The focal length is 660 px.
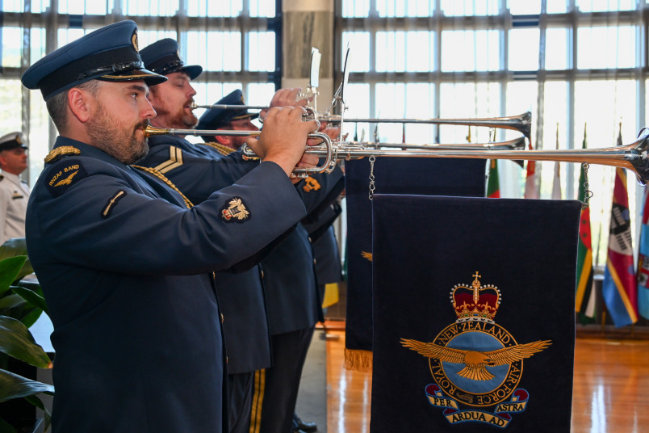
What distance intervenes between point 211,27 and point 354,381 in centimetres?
361

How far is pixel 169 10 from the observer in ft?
19.9

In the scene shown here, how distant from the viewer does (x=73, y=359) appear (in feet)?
4.08

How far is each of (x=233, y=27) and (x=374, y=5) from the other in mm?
1316

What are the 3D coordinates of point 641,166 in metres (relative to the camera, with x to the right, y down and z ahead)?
(0.81, -0.13, 1.68)

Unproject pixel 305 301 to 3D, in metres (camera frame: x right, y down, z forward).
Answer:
(-0.08, 0.34, 2.63)

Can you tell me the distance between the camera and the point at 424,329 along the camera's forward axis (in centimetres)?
176

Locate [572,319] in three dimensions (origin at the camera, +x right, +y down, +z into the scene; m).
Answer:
(0.64, 0.27, 1.71)

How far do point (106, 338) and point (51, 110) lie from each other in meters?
0.48

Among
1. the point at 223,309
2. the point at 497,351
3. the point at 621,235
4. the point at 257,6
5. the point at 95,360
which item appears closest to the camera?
the point at 95,360

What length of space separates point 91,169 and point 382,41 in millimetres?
5185

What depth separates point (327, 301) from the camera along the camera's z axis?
5516mm

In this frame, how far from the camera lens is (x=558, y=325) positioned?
1.71 metres

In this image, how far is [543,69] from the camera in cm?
592

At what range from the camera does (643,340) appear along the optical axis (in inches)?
214

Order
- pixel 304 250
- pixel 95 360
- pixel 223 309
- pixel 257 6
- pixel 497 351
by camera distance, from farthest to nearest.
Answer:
pixel 257 6, pixel 304 250, pixel 223 309, pixel 497 351, pixel 95 360

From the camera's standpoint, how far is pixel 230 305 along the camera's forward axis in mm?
2039

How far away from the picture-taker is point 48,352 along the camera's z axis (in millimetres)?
2172

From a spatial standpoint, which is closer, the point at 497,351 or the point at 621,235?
the point at 497,351

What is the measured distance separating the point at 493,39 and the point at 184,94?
14.3 ft

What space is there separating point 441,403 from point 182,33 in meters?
5.10

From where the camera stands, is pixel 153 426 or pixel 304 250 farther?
pixel 304 250

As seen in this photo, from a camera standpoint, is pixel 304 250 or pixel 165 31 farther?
pixel 165 31
